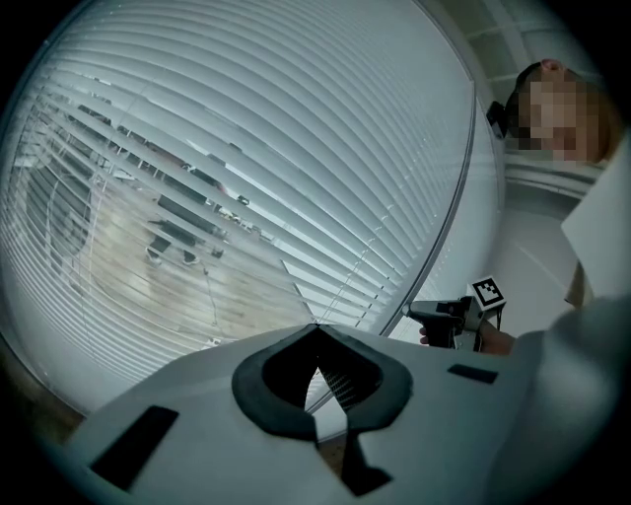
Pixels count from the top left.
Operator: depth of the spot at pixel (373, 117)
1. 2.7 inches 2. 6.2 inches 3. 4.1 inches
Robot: 2
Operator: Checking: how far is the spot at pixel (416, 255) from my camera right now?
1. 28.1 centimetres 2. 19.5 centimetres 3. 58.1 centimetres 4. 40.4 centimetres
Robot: 1
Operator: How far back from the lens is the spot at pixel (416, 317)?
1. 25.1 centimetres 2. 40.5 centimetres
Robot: 1
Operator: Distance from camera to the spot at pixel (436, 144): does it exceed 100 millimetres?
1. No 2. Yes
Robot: 2
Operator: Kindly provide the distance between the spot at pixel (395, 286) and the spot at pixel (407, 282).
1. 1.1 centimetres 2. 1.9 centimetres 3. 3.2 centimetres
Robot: 3
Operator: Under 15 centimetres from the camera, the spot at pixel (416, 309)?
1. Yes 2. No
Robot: 2
